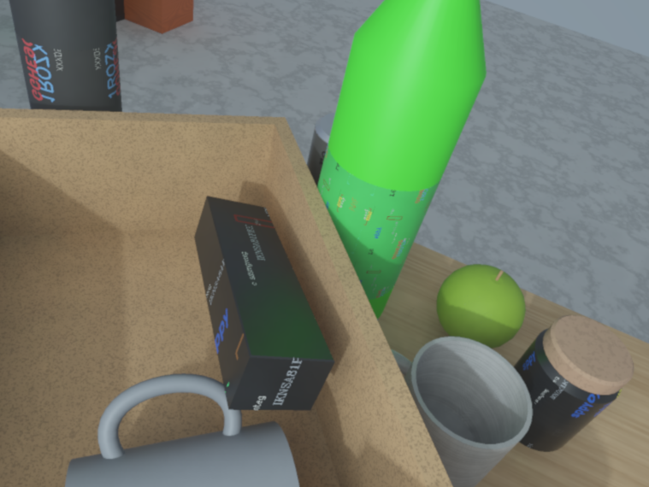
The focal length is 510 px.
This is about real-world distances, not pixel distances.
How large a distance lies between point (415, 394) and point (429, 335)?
0.503 ft

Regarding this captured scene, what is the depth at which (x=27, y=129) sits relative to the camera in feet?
1.262

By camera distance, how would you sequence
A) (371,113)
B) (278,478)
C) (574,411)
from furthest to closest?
(574,411) → (371,113) → (278,478)

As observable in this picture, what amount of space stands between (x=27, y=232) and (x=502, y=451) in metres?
0.415

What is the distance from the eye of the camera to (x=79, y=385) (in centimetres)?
36.0

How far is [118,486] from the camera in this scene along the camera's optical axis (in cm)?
24.3

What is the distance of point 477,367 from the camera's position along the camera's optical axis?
1.209 feet

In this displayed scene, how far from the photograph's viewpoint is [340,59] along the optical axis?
2.685 m

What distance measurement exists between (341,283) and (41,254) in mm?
279

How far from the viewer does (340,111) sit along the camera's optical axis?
1.120 ft

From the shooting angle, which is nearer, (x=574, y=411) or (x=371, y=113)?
(x=371, y=113)

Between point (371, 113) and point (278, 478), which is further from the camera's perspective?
point (371, 113)

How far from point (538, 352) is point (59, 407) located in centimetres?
33.6

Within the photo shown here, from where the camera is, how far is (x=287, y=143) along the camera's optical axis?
0.426 metres

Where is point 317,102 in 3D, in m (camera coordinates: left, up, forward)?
(0.030, 0.634, 2.283)

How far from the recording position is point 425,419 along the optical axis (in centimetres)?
31.1

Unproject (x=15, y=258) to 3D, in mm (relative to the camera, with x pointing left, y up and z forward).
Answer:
(258, -12, 429)

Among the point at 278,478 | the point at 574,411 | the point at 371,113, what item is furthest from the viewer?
the point at 574,411

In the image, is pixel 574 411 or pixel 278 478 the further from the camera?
pixel 574 411

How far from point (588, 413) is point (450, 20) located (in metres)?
0.279

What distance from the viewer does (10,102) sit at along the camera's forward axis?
1811 millimetres

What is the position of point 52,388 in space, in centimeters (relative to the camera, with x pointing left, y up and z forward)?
(18.8, -10.0, 35.5)

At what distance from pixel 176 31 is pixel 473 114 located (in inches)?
59.94
